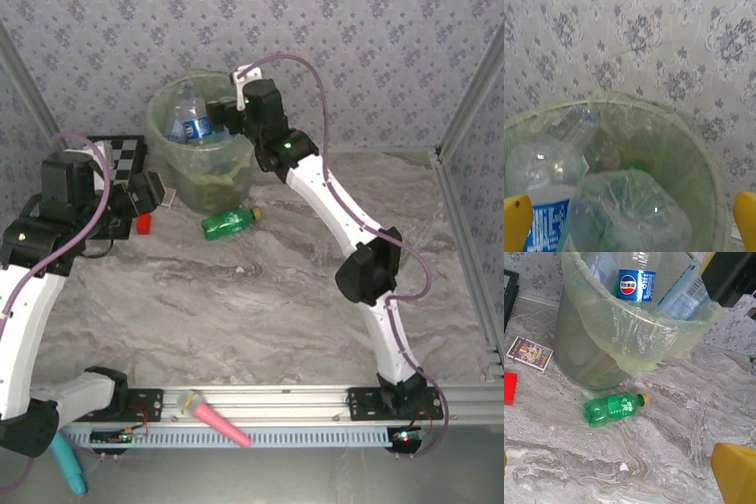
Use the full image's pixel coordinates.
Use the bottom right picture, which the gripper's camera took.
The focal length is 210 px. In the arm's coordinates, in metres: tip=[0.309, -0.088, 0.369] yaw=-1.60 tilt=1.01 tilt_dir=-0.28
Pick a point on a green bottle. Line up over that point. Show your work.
Green bottle: at (613, 408)
Going straight down, the gripper lands at: (536, 484)
Error right in the image ≈ 0.130 m
Error up in the image ≈ 0.149 m
Image right, in the arm's axes = (cos(yaw), sin(yaw)) = (cos(-1.60), sin(-1.60)) = (-0.029, -1.000)
Image up, in the arm's axes = (-sin(yaw), cos(yaw)) = (1.000, -0.029)
Move = error right × image right + error up × image up = 0.130 × (-0.029, -1.000) + 0.149 × (1.000, -0.029) = (0.145, -0.134) m
Goal = tip + move = (0.309, -0.088) + (0.145, -0.134) = (0.454, -0.222) m
Length of the move = √(0.145² + (-0.134)²) = 0.197 m
Lined up before the move (within 0.02 m)? 0.197 ≥ 0.02, so no
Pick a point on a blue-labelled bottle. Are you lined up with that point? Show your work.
Blue-labelled bottle: at (636, 284)
Going straight down, the gripper lands at: (536, 484)
Error right in the image ≈ 0.076 m
Error up in the image ≈ 0.254 m
Image right, in the arm's axes = (cos(yaw), sin(yaw)) = (cos(-1.60), sin(-1.60)) = (-0.029, -1.000)
Image up, in the arm's axes = (-sin(yaw), cos(yaw)) = (1.000, -0.029)
Move = error right × image right + error up × image up = 0.076 × (-0.029, -1.000) + 0.254 × (1.000, -0.029) = (0.252, -0.083) m
Goal = tip + move = (0.309, -0.088) + (0.252, -0.083) = (0.561, -0.171) m
Length of the move = √(0.252² + (-0.083)²) = 0.265 m
Lined up (within 0.02 m)? 0.265 ≥ 0.02, so no
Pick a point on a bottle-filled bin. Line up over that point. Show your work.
Bottle-filled bin: at (576, 341)
Going straight down, the gripper lands at: (536, 484)
Error right in the image ≈ 0.019 m
Error up in the image ≈ 0.228 m
Image right, in the arm's axes = (cos(yaw), sin(yaw)) = (cos(-1.60), sin(-1.60)) = (-0.029, -1.000)
Image up, in the arm's axes = (-sin(yaw), cos(yaw)) = (1.000, -0.029)
Move = error right × image right + error up × image up = 0.019 × (-0.029, -1.000) + 0.228 × (1.000, -0.029) = (0.227, -0.026) m
Goal = tip + move = (0.309, -0.088) + (0.227, -0.026) = (0.536, -0.114) m
Length of the move = √(0.227² + (-0.026)²) = 0.228 m
Lined up before the move (within 0.02 m)? 0.228 ≥ 0.02, so no
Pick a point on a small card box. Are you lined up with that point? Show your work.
Small card box: at (529, 354)
Going straight down, the gripper lands at: (536, 484)
Error right in the image ≈ -0.061 m
Error up in the image ≈ 0.264 m
Image right, in the arm's axes = (cos(yaw), sin(yaw)) = (cos(-1.60), sin(-1.60)) = (-0.029, -1.000)
Image up, in the arm's axes = (-sin(yaw), cos(yaw)) = (1.000, -0.029)
Move = error right × image right + error up × image up = -0.061 × (-0.029, -1.000) + 0.264 × (1.000, -0.029) = (0.266, 0.053) m
Goal = tip + move = (0.309, -0.088) + (0.266, 0.053) = (0.575, -0.035) m
Length of the move = √(0.266² + 0.053²) = 0.271 m
Lined up (within 0.02 m)? 0.271 ≥ 0.02, so no
